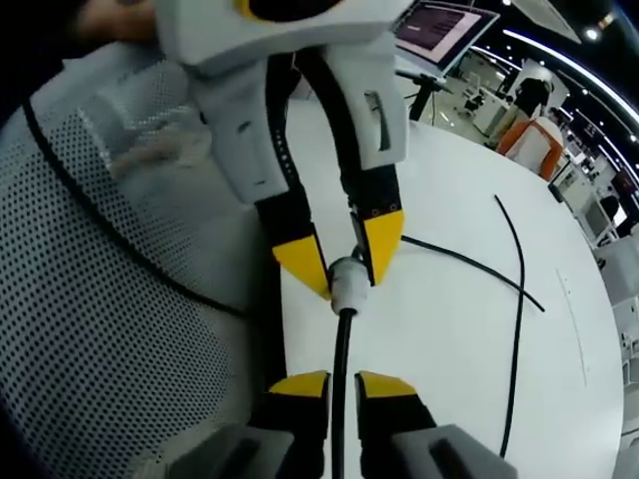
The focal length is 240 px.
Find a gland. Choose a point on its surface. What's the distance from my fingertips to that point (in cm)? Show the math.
Where the fingertips would meet: at (354, 377), depth: about 12.5 cm
Gland: at (349, 285), depth: about 11.9 cm
Forward = object depth - fingertip depth = 11.9 - 12.5 = -0.6 cm
Right of the fingertips: about -0.3 cm
Down from the fingertips: about -5.4 cm
Total distance = sqrt(forward^2 + right^2 + down^2) = sqrt((-0.6)^2 + (-0.3)^2 + (-5.4)^2) = 5.4 cm
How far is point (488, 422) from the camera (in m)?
0.192
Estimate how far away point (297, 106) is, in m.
0.400
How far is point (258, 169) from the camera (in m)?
0.080
